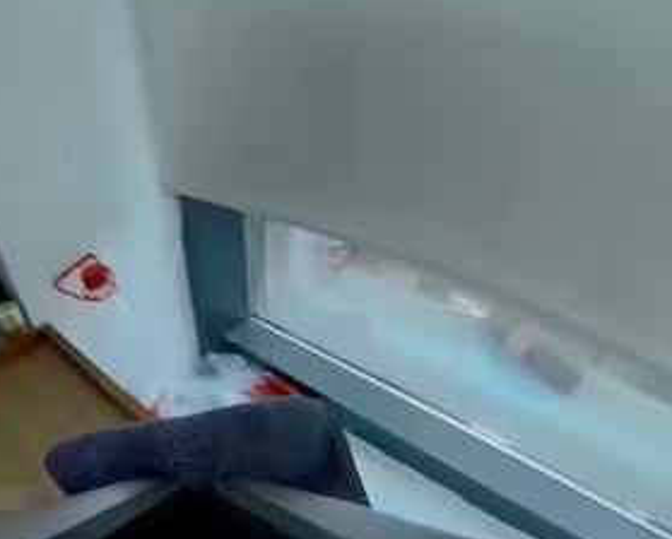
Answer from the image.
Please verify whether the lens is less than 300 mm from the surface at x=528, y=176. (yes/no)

yes

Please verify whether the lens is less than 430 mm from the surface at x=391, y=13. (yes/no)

yes

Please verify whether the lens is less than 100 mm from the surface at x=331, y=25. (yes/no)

no

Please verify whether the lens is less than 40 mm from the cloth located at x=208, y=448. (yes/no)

no

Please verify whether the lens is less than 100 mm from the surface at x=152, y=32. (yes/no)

no

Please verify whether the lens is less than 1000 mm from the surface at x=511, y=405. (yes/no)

yes

